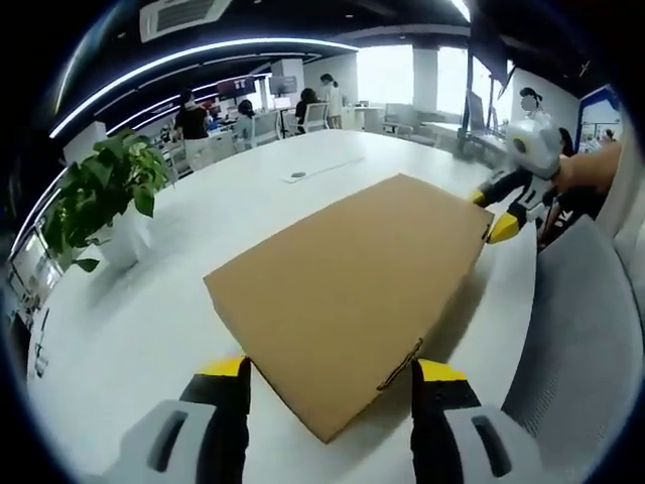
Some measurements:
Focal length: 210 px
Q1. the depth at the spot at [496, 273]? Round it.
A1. 26 cm

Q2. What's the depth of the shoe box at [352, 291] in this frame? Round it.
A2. 14 cm

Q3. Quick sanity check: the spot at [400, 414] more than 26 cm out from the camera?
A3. No

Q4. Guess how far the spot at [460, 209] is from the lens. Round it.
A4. 22 cm

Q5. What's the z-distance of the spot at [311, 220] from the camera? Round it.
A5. 20 cm

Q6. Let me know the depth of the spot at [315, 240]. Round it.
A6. 17 cm

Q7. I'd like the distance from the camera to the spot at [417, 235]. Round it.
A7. 19 cm

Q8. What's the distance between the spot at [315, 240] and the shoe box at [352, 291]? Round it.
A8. 6 cm

